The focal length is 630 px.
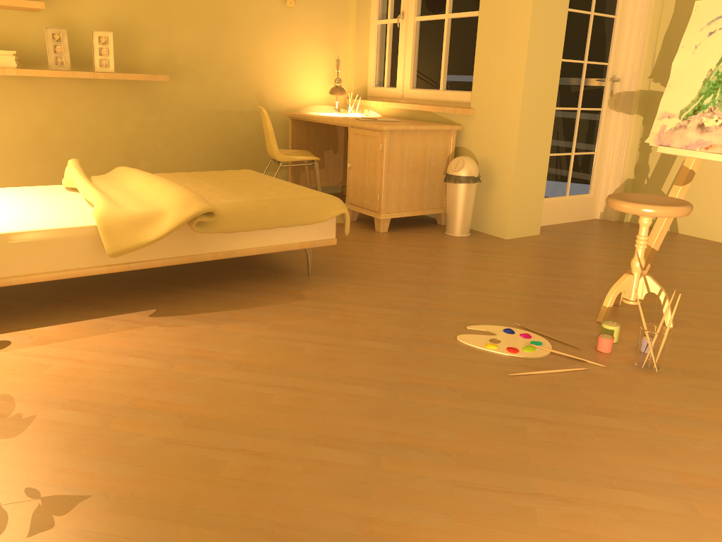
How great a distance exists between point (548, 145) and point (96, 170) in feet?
10.6

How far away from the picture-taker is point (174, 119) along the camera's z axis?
477cm

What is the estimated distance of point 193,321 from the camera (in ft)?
8.57

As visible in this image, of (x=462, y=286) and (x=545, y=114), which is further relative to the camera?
(x=545, y=114)

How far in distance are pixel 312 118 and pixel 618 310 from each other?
2.79m

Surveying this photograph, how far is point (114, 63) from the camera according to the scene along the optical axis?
423 cm

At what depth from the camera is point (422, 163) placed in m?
4.38

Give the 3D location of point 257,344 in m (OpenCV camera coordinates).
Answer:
(-0.40, 0.28, 2.42)

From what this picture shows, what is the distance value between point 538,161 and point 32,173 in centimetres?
348

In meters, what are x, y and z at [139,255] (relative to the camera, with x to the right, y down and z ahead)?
(-0.95, -0.07, 2.69)

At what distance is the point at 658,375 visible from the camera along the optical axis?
2.29m

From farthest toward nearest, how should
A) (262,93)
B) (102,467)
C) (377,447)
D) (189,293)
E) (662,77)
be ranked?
1. (262,93)
2. (662,77)
3. (189,293)
4. (377,447)
5. (102,467)

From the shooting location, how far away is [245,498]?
153cm

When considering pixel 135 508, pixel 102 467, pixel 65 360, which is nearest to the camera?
pixel 135 508

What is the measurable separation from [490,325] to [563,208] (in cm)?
247

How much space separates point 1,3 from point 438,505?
3.87 m

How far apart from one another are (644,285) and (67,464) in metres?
2.39

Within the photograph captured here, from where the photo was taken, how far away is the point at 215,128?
16.3 feet

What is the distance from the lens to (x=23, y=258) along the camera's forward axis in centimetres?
244

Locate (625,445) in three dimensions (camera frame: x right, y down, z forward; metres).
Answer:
(0.77, 0.51, 1.83)

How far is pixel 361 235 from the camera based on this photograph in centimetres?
421

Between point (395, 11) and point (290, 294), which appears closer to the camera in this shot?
point (290, 294)

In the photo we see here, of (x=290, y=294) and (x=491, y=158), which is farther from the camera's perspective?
(x=491, y=158)
